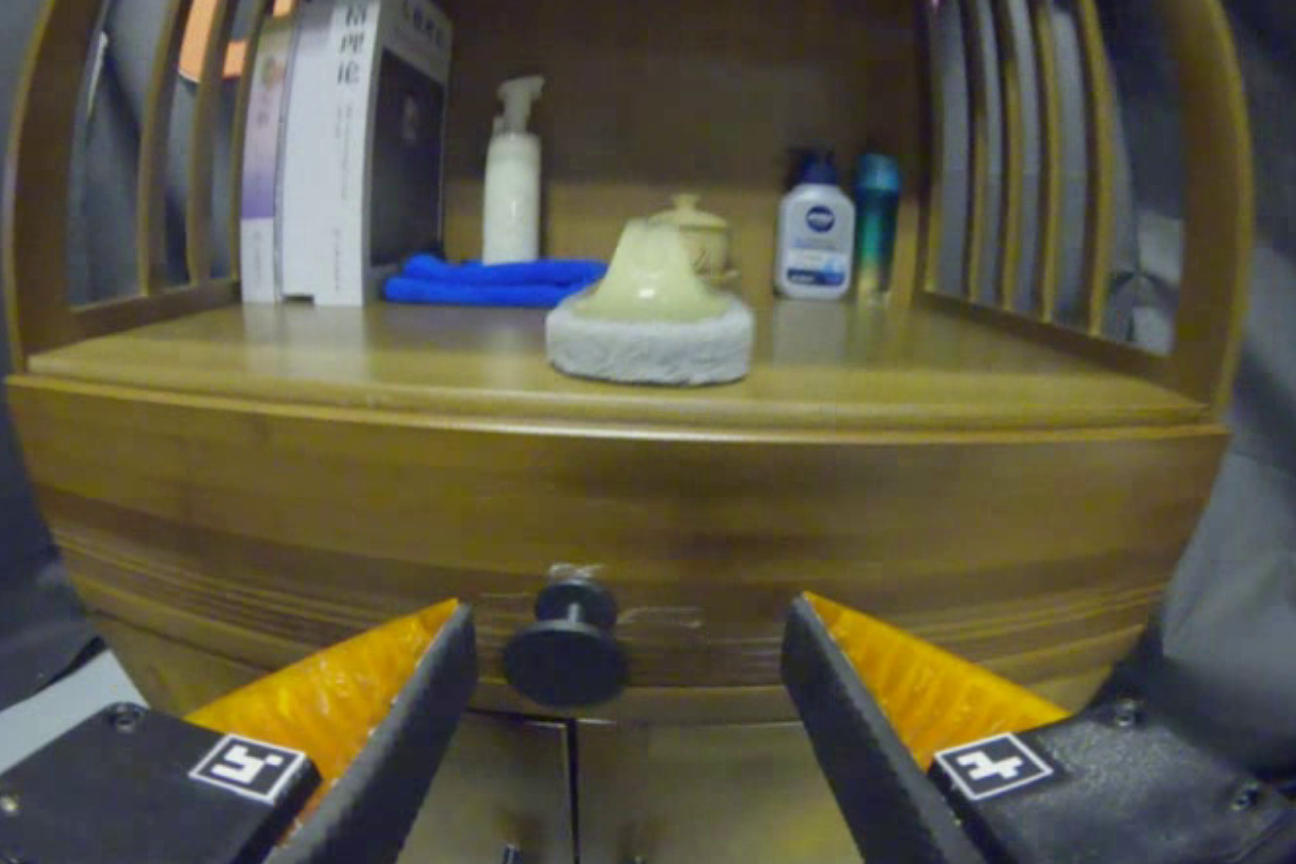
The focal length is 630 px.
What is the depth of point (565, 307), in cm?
22.0
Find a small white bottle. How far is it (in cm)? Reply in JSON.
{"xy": [508, 227], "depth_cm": 46.7}
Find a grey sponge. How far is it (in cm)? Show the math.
Position in the image: (656, 353)
Endpoints: (547, 346), (752, 338)
Apparent size = √((752 - 547)² + (346 - 338)²) = 205 px
True size ≈ 6.9 cm
Distance from the camera = focal length · true size / apparent size = 630 · 6.9 / 205 = 21.2 cm
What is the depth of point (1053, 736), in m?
0.064
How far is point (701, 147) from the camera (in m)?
0.497
